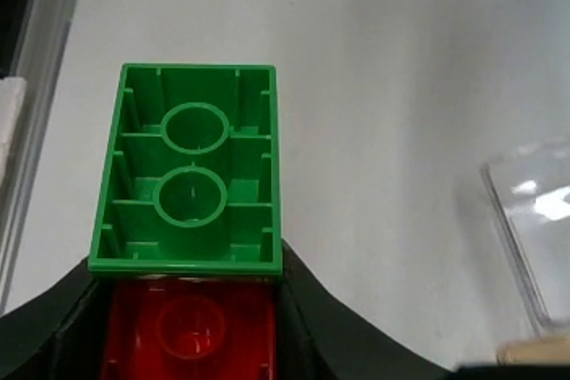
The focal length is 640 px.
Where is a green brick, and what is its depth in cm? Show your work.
Location: (189, 205)
Edges: (104, 169), (277, 171)
Apparent span = √((277 − 104)² + (171 − 169)²) = 173 px
Real span ≈ 3.2 cm
Depth = focal length × real span / apparent span = 640 × 3.2 / 173 = 11.8 cm
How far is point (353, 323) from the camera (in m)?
0.096
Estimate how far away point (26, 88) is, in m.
0.520
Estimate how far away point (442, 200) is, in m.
0.357
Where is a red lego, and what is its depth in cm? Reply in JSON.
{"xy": [189, 348], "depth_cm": 11.3}
